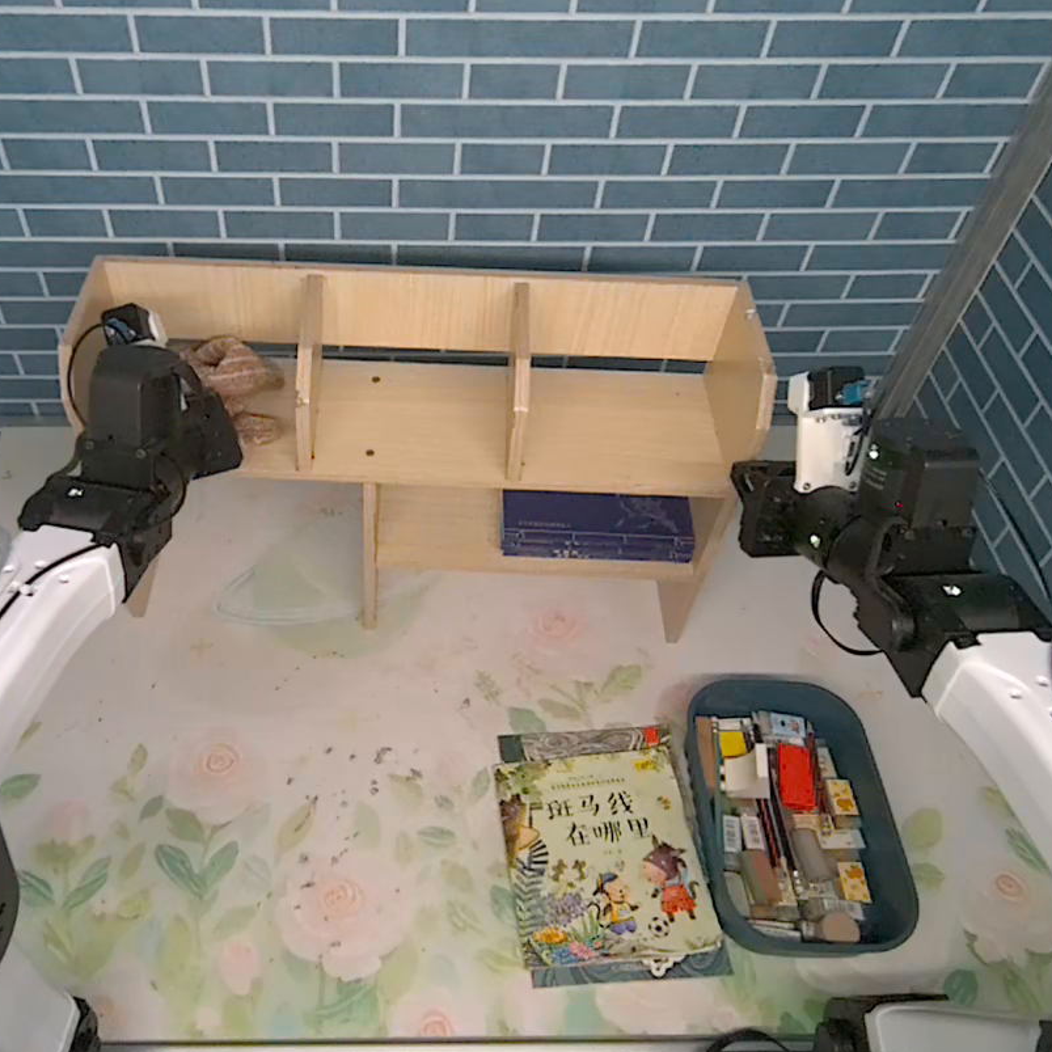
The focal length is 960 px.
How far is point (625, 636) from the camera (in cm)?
103.8
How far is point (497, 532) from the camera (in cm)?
95.5
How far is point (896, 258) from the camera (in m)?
1.087
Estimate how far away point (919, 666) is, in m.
0.573
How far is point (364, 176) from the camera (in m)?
1.003
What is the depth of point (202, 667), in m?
1.012
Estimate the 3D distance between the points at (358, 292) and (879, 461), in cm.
45.1
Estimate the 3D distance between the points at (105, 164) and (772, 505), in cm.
73.1
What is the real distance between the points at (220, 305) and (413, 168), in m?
0.266
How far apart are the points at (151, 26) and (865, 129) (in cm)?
70.6
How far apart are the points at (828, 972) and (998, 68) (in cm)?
85.3
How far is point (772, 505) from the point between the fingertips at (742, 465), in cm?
10.7
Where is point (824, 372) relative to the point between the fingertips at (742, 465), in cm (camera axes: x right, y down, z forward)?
1.7, -6.3, -11.8
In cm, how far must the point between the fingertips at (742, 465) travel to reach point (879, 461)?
20.1
